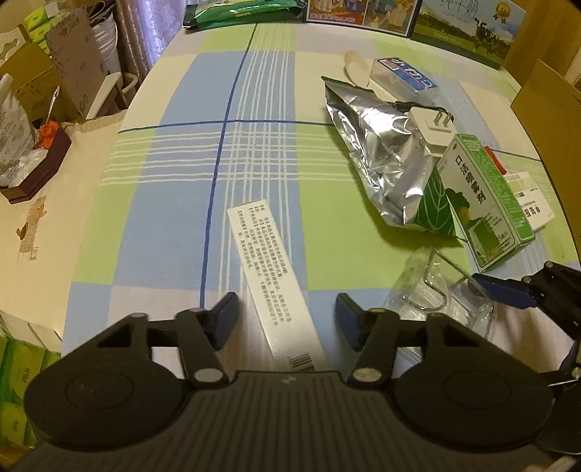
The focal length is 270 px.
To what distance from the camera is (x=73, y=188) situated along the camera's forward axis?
1.752ft

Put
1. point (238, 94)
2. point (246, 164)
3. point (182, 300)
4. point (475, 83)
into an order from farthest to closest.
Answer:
point (475, 83)
point (238, 94)
point (246, 164)
point (182, 300)

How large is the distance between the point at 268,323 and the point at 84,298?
6.27 inches

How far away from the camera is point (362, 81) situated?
0.31m

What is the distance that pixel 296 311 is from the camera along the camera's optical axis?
5.56 inches

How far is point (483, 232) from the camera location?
188mm

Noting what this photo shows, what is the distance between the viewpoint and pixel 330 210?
0.22 metres

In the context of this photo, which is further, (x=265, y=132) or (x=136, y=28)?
(x=136, y=28)

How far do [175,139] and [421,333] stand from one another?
0.27 metres

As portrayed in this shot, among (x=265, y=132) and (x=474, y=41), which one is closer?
(x=265, y=132)

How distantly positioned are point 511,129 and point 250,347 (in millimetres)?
490

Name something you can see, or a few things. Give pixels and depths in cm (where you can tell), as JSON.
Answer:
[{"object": "green carton", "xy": [486, 199], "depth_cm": 17.9}, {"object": "cardboard box", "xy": [544, 98]}, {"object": "white plug adapter", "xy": [432, 127], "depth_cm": 23.9}, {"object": "spoon", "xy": [358, 70], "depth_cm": 31.2}, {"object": "long white box", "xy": [276, 287], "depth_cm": 14.7}, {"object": "blue-labelled pack", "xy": [406, 76], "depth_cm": 27.9}]

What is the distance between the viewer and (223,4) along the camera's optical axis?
0.34m

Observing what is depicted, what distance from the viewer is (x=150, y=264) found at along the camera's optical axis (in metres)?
0.19

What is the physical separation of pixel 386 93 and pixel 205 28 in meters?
0.34

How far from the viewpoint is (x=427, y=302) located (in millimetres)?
179

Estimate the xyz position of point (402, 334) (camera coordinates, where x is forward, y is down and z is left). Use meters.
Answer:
(0.089, 0.038, -0.042)

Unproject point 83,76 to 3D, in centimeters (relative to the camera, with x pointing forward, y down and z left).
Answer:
(67.0, -59.1, 77.7)
